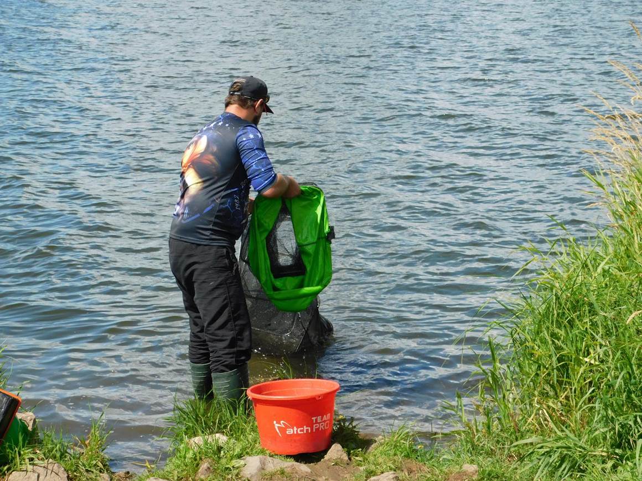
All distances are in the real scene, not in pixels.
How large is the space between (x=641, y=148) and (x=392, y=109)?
946cm

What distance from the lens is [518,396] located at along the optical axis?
16.3 ft

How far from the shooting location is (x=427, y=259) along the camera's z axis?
913cm

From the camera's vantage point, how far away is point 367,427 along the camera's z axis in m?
5.82

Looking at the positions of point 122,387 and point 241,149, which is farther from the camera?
point 122,387

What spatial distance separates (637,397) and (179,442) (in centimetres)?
263

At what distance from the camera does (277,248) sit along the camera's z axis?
6035 millimetres

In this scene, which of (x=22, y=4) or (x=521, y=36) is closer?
(x=521, y=36)

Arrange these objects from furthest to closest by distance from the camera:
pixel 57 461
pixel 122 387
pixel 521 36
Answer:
1. pixel 521 36
2. pixel 122 387
3. pixel 57 461

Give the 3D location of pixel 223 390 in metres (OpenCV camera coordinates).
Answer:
(-0.60, 0.92, 5.15)

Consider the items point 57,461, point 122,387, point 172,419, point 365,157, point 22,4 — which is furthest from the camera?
point 22,4

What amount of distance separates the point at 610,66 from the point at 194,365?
14.2m

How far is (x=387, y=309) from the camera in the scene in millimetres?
7965

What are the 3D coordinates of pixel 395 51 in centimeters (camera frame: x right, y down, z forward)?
(185, -470, 2083)

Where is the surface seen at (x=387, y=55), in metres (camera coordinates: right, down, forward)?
(1.62, -4.55, 20.53)

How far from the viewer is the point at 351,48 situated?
21844 millimetres

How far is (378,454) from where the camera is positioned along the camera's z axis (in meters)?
4.80

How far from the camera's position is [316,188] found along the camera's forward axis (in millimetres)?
5938

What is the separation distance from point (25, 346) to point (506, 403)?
14.1 ft

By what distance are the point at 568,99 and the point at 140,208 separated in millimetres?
8271

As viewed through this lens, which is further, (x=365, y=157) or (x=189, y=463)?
(x=365, y=157)

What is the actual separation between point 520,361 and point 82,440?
271 centimetres

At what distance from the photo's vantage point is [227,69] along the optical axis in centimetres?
1984
